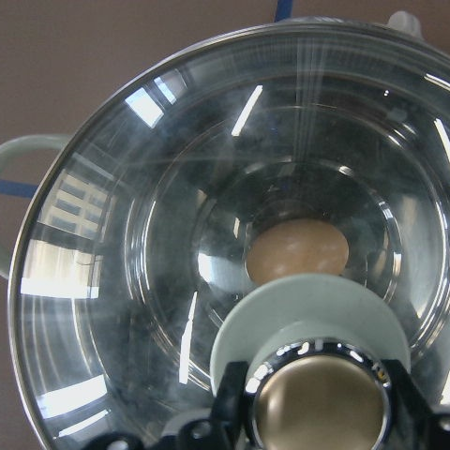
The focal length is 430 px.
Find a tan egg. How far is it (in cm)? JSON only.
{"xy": [299, 246], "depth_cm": 24.6}
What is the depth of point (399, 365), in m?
0.15
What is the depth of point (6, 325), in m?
0.32
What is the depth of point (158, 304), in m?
0.26
